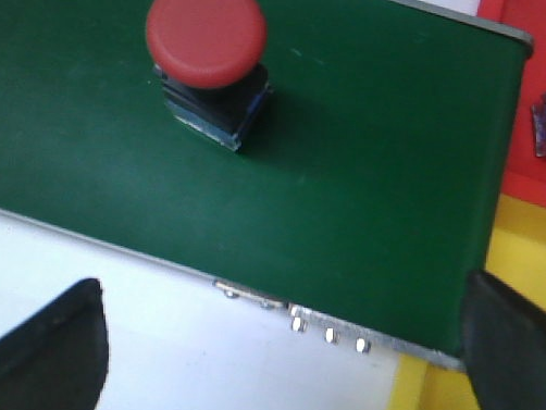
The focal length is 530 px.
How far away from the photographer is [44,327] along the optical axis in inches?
3.67

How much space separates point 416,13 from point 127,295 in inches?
8.07

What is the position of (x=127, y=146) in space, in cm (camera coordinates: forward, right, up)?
(23.3, -6.3, 2.6)

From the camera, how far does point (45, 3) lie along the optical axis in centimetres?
24.3

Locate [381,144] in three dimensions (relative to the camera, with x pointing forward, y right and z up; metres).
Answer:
(0.239, 0.049, 0.027)

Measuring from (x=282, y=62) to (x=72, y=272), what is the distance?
0.158 meters

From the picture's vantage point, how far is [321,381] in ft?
0.941

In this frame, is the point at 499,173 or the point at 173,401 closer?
the point at 499,173

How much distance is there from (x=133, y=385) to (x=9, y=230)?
0.106 m

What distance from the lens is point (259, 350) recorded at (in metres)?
0.288

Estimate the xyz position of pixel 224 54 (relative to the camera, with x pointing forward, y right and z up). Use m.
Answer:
(0.164, -0.015, 0.047)

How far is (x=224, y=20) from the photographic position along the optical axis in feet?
0.544

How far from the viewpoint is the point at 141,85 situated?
23.8cm

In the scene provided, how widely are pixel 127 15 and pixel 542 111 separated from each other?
0.229 meters

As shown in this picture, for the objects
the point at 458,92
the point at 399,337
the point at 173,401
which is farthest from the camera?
the point at 173,401

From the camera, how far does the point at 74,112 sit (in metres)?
0.235

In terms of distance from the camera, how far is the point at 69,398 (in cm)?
9.8

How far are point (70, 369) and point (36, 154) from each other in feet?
0.512

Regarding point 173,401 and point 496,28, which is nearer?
point 496,28

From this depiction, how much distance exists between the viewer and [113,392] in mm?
282

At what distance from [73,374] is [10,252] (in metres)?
0.218

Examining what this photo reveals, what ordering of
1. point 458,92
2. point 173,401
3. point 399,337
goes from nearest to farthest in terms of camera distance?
point 399,337, point 458,92, point 173,401
